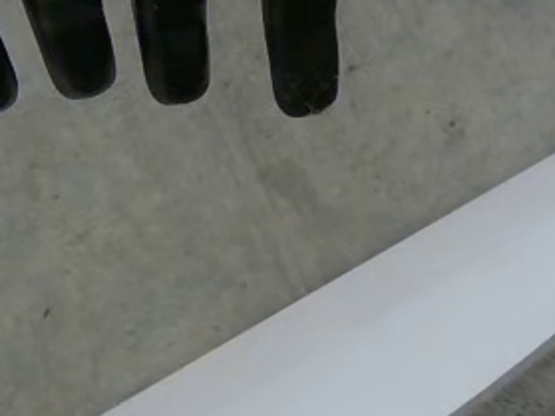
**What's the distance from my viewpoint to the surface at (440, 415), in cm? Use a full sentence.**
Relative to the camera, the surface at (440, 415) sits at a depth of 37.7 cm.

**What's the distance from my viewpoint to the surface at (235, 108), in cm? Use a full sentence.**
Relative to the camera, the surface at (235, 108) sits at a depth of 71.4 cm.

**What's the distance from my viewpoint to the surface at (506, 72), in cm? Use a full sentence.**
Relative to the camera, the surface at (506, 72) sits at a depth of 80.4 cm.

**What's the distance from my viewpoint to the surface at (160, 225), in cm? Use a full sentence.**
Relative to the camera, the surface at (160, 225) sits at a depth of 69.2 cm.

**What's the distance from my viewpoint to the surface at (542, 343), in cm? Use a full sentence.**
Relative to the camera, the surface at (542, 343) sits at a depth of 40.1 cm.

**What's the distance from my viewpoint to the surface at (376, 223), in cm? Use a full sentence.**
Relative to the camera, the surface at (376, 223) sits at a depth of 75.9 cm.

